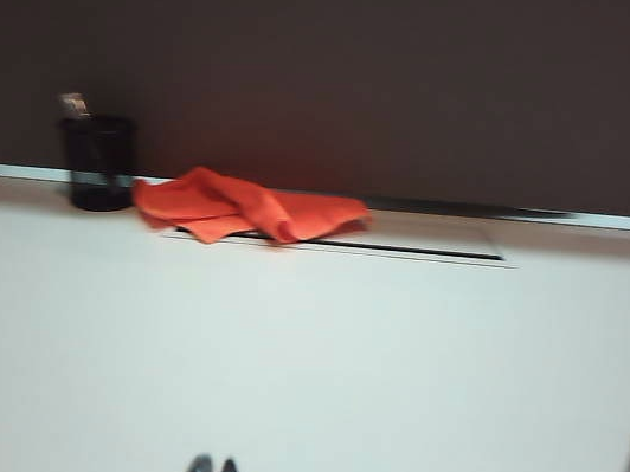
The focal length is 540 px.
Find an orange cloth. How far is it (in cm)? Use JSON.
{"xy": [212, 204], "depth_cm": 67.4}
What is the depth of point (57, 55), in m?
0.663
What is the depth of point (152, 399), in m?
0.362
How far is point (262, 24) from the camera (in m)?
0.621
